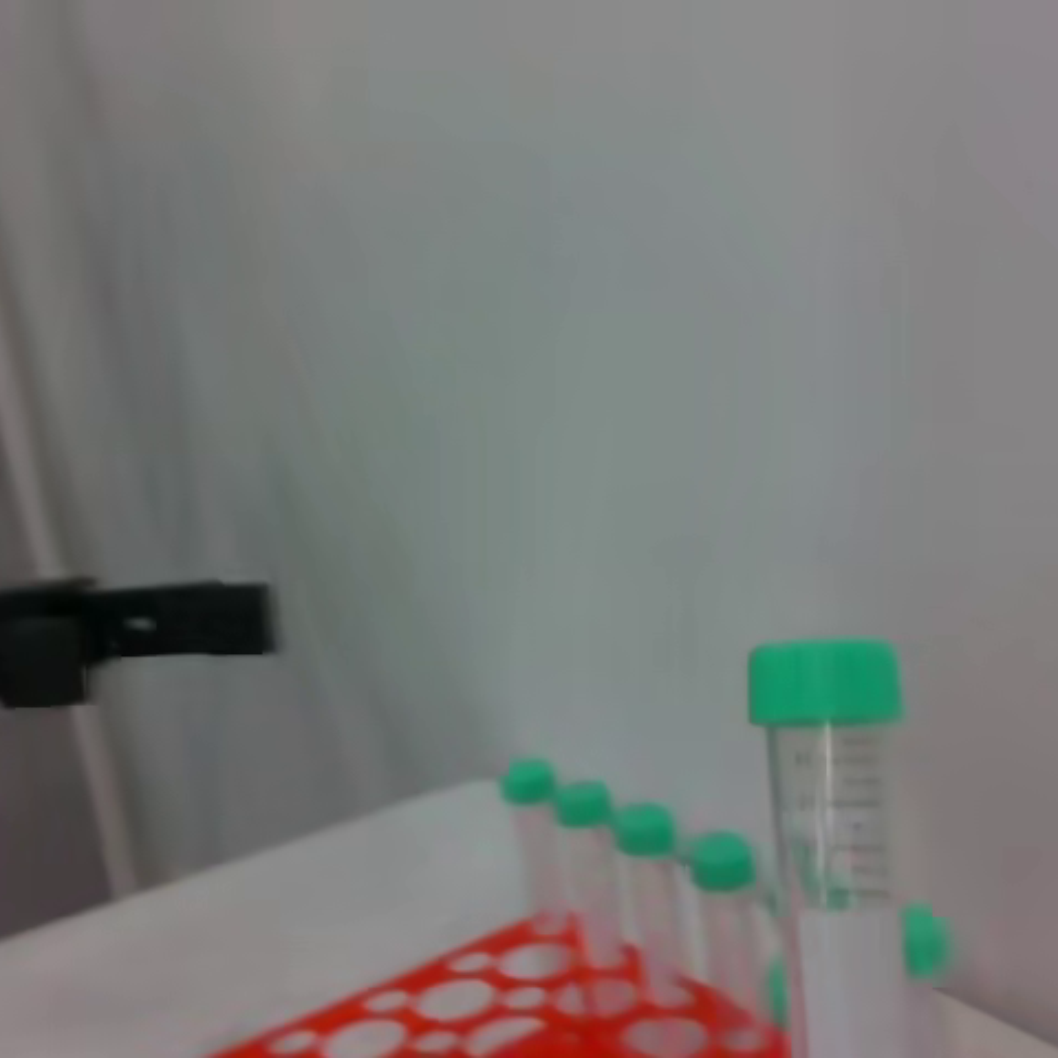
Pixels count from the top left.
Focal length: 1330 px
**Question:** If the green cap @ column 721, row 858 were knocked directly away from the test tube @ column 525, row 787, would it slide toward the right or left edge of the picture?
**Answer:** Right

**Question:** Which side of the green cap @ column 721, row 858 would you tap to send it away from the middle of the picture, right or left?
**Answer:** Left

